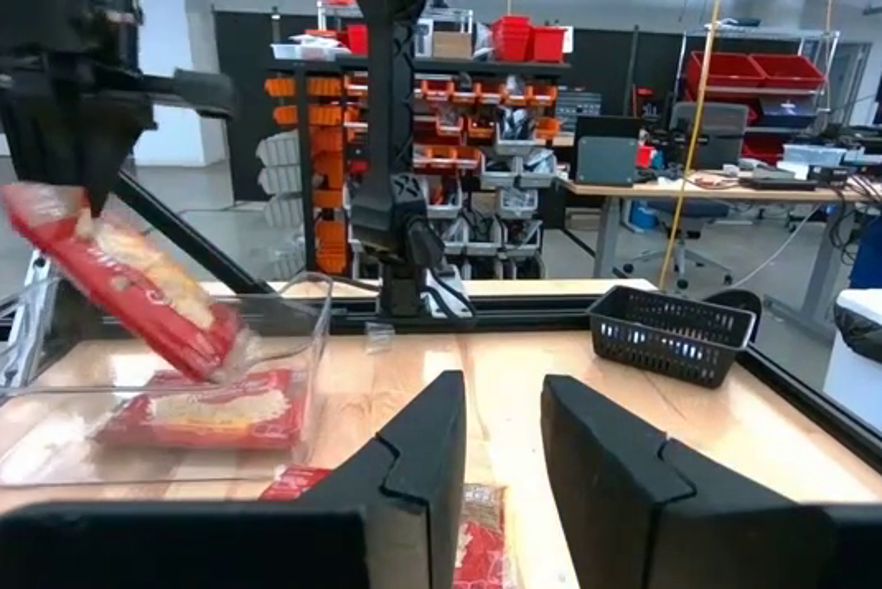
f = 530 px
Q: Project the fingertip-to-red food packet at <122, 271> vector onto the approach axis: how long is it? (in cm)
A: 24.4
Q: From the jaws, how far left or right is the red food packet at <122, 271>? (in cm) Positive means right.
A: -23.3
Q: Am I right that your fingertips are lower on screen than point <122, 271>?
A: yes
